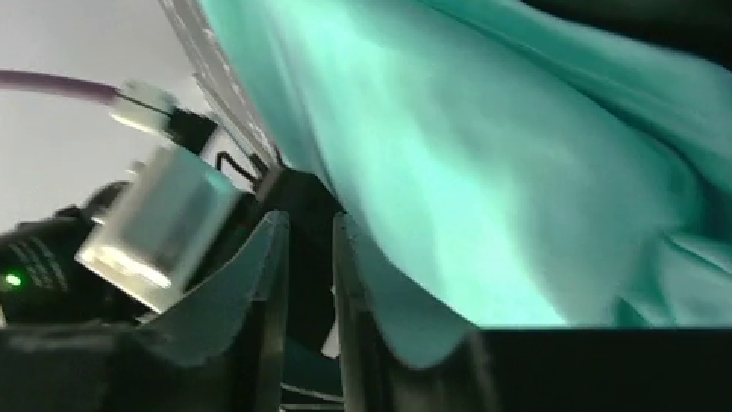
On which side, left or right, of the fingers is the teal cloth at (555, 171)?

Right.

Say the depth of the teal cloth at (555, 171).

122 mm.

